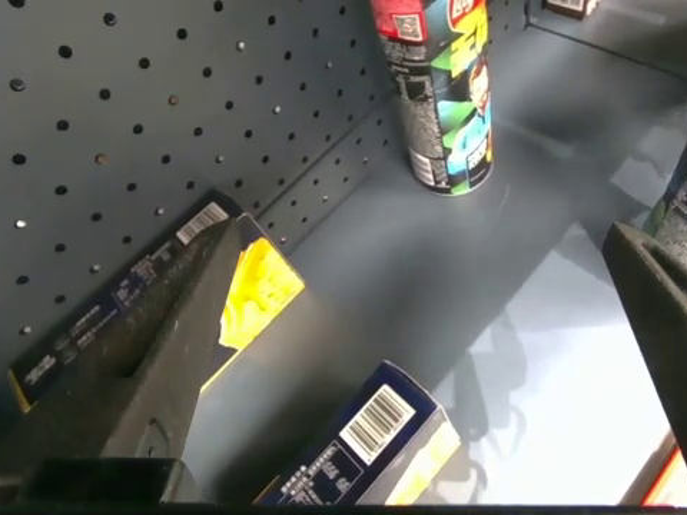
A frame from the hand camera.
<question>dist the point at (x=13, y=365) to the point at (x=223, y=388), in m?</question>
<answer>0.128 metres</answer>
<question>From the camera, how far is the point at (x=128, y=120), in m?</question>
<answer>0.271 metres</answer>
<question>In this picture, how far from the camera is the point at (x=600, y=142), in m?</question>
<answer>0.373 metres</answer>
